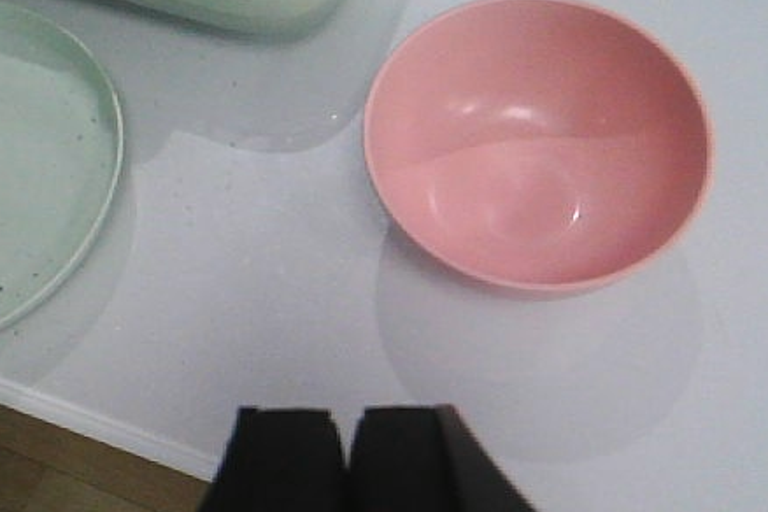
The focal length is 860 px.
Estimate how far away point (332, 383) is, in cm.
36.3
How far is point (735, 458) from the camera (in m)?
0.34
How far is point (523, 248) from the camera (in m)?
0.37
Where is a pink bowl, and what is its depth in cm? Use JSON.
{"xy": [539, 137], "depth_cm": 39.0}
